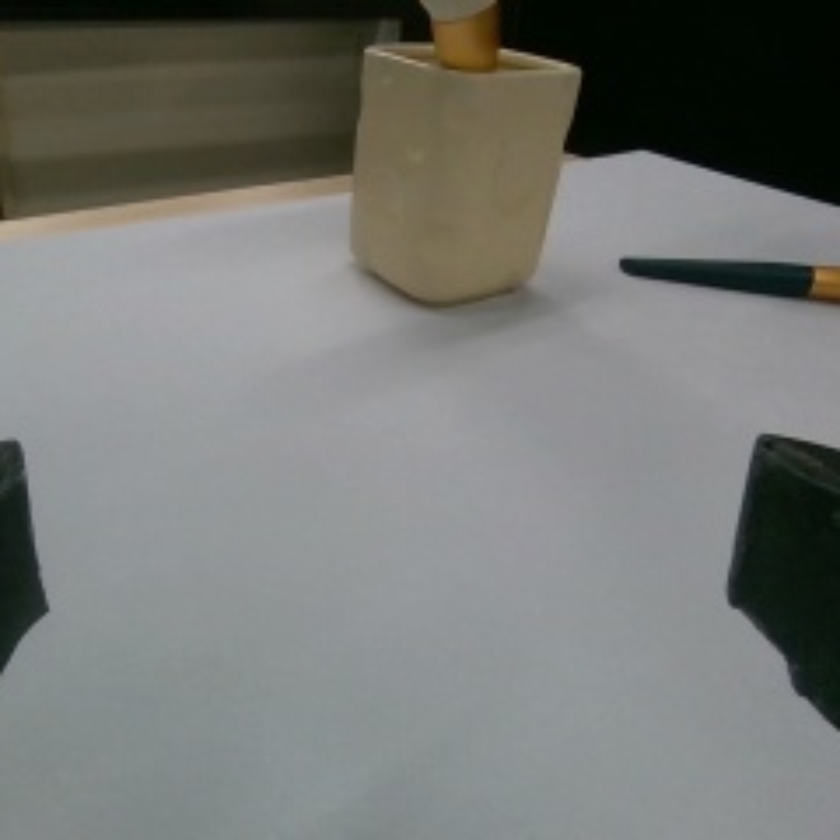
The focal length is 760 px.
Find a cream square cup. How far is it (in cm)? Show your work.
Position in the image: (460, 138)
Edges: (450, 301), (471, 74)
Size in the image = √((471 − 450)² + (301 − 74)²) = 228 px
Physical size ≈ 10.1 cm
Distance from the camera = focal length × physical size ÷ size in the image = 760 × 10.1 ÷ 228 = 33.7 cm
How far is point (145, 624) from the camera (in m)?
0.200
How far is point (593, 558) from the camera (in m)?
0.231
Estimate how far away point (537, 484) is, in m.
0.261
